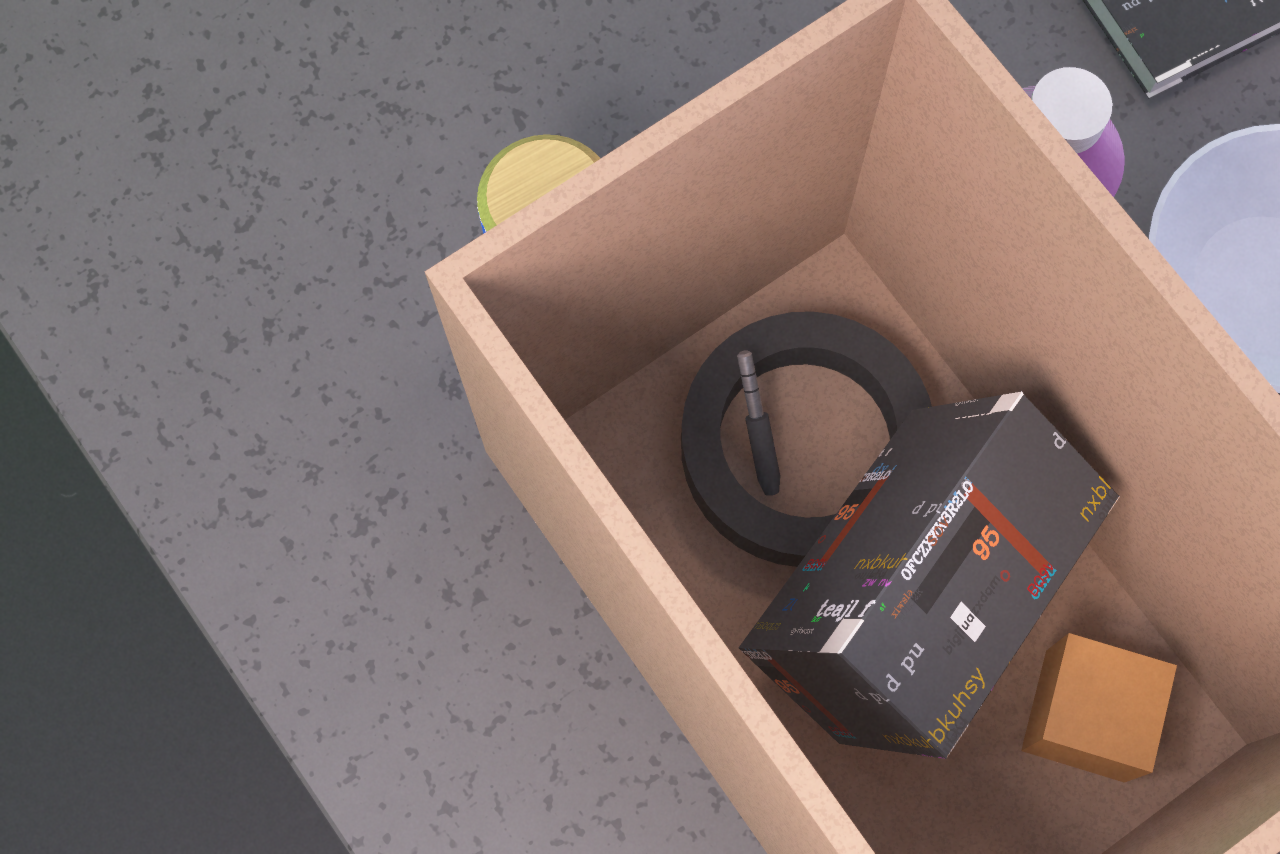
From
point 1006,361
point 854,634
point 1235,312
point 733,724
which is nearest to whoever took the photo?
point 733,724

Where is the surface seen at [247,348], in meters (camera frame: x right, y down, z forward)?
(-0.177, -0.035, 0.814)

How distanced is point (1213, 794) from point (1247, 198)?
287mm

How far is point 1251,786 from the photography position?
24.72 inches

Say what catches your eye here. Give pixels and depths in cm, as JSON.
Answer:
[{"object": "block", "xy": [1099, 708], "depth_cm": 71.8}, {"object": "plug", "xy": [759, 429], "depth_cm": 77.0}]

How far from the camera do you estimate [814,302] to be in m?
0.814

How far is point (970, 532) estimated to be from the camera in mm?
660

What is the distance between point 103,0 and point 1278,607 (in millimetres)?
597

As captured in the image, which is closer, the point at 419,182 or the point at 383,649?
the point at 383,649

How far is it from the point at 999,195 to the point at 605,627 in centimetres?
25.7

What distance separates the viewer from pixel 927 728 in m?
0.645

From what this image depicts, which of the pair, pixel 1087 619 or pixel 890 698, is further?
pixel 1087 619

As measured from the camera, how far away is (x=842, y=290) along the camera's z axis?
0.816 meters

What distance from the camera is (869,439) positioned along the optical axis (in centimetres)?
79.6

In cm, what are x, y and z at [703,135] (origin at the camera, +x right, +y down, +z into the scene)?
(2.2, -9.9, 61.2)

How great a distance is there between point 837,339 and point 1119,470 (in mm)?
141

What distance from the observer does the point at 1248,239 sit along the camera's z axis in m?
0.820

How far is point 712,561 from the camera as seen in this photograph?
2.563 feet
